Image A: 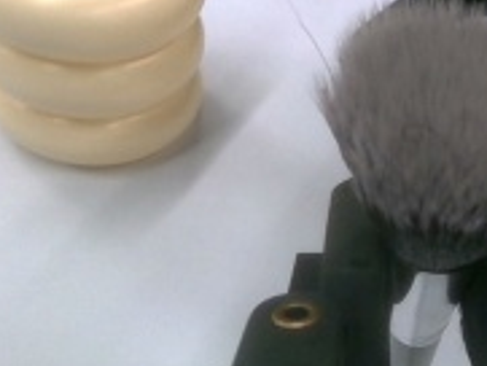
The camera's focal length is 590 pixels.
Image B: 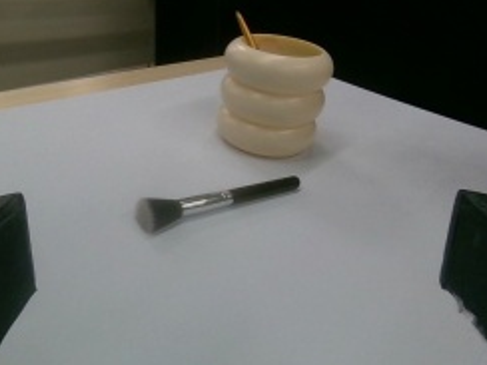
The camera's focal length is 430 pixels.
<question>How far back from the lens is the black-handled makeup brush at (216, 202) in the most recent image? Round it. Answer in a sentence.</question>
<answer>The distance between the lens and the black-handled makeup brush at (216, 202) in the most recent image is 0.33 metres.</answer>
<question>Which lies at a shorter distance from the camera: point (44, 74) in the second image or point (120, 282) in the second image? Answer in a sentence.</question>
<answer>Point (44, 74) in the second image and point (120, 282) in the second image differ in depth, and the closer of them is point (120, 282) in the second image.</answer>
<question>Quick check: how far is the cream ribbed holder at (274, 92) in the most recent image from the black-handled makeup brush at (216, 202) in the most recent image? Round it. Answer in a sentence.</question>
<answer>Taking depth into account, the cream ribbed holder at (274, 92) in the most recent image and the black-handled makeup brush at (216, 202) in the most recent image are 0.12 metres apart.</answer>
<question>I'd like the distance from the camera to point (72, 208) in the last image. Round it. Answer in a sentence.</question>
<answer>The picture puts point (72, 208) in the last image at a depth of 0.31 metres.</answer>
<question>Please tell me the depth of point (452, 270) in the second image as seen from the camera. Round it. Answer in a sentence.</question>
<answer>Point (452, 270) in the second image lies at roughly 0.09 metres from the camera.</answer>
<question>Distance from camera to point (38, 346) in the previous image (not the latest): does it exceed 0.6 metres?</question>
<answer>no</answer>
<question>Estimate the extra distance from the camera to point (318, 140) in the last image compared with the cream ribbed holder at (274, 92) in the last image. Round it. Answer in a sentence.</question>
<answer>From the camera, point (318, 140) in the last image is more distant than the cream ribbed holder at (274, 92) in the last image by 0.09 metres.</answer>
